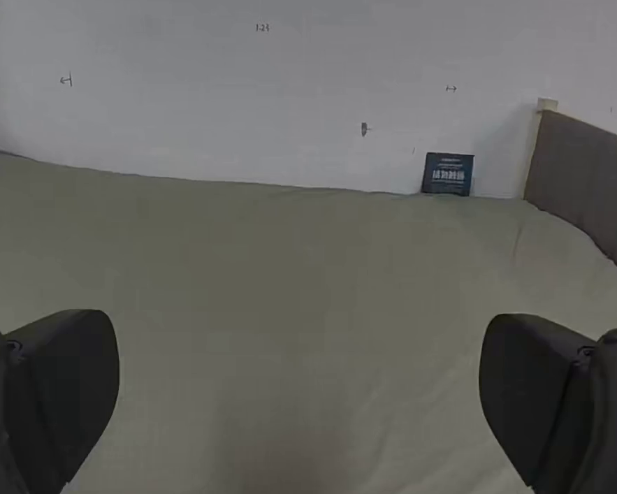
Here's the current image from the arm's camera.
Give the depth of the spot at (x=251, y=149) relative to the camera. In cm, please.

119.6 centimetres.

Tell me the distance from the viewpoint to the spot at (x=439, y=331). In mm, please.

653 millimetres.

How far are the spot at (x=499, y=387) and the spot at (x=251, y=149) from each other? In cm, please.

117.0 centimetres.

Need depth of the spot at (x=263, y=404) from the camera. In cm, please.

50.6 centimetres.

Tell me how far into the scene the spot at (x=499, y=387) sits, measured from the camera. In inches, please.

3.9 inches.

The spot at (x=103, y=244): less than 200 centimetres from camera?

Yes.

